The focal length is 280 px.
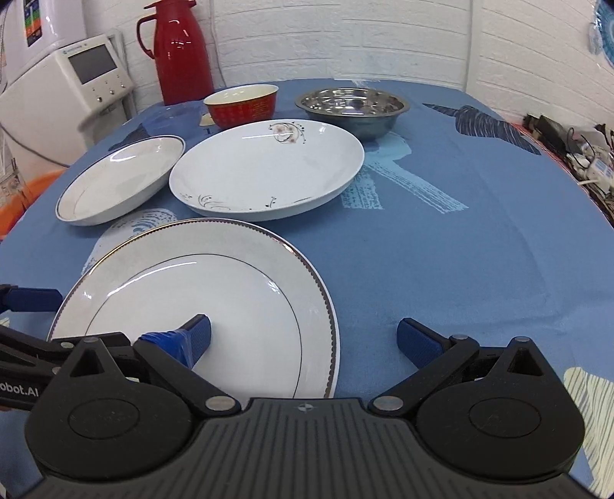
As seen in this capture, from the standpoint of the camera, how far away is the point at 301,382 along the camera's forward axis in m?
0.123

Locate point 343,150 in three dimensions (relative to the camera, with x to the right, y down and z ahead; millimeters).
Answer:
(36, -98, 269)

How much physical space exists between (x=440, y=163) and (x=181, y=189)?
0.897 ft

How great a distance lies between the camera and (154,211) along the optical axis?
255mm

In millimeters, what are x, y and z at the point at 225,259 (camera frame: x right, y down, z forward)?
(-53, 5, 182)

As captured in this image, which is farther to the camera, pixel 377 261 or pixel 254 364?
pixel 377 261

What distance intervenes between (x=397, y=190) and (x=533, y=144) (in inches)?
13.63

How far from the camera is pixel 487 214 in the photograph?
0.735ft

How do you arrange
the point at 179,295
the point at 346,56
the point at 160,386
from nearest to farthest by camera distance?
the point at 160,386, the point at 179,295, the point at 346,56

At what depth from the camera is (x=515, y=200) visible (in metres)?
0.240

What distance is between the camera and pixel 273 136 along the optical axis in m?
0.315

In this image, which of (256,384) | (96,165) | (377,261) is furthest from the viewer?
(96,165)

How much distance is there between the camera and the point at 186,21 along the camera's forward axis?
1.552 feet

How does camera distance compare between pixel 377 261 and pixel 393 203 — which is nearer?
pixel 377 261

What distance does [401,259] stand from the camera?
7.63 inches

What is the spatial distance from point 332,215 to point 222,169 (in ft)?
0.433

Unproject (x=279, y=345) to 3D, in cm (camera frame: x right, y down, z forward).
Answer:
(-1.4, 4.8, 14.2)

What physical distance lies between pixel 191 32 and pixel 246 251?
0.655 meters

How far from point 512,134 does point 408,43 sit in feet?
1.270

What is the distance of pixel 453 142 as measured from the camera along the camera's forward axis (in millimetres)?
336

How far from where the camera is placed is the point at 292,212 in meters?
0.201

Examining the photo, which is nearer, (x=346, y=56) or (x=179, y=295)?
(x=179, y=295)

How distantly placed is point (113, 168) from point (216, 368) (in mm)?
330
